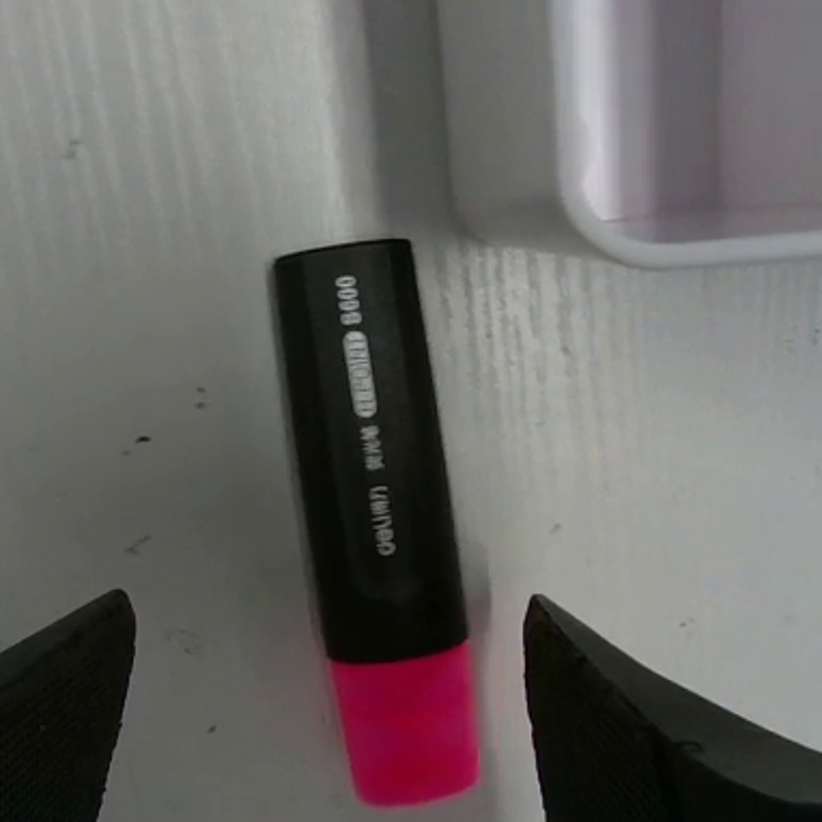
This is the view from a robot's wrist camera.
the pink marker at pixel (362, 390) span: 10.4 cm
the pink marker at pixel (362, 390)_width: 2.6 cm
